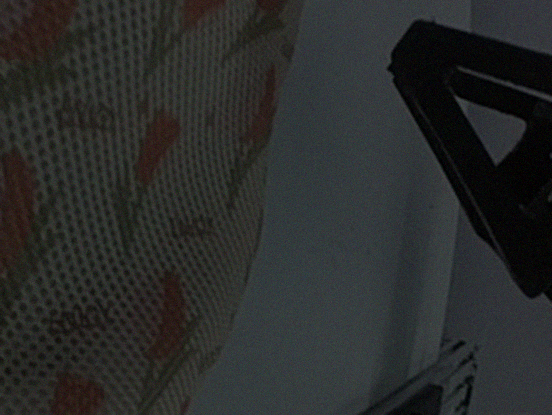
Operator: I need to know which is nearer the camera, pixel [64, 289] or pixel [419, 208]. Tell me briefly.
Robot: Between pixel [64, 289] and pixel [419, 208], the one that comes first in depth is pixel [64, 289].
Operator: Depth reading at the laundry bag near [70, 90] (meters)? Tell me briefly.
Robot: From the lens, the laundry bag near [70, 90] is about 0.146 meters away.
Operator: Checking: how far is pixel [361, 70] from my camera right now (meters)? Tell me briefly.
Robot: In this image, the depth of pixel [361, 70] is roughly 0.426 meters.
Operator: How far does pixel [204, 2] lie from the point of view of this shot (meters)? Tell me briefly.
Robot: Along the camera's viewing axis, pixel [204, 2] is 0.181 meters out.
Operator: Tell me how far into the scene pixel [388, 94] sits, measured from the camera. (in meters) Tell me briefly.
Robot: Measured from the camera, pixel [388, 94] is 0.469 meters away.
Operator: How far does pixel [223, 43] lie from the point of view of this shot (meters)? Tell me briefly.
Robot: Pixel [223, 43] is at a depth of 0.196 meters.
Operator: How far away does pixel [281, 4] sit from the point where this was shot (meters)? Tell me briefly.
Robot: Pixel [281, 4] lies at roughly 0.229 meters from the camera.
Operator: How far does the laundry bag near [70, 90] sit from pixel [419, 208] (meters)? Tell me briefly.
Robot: Measured in 3D, the distance from pixel [419, 208] to the laundry bag near [70, 90] is 0.438 meters.
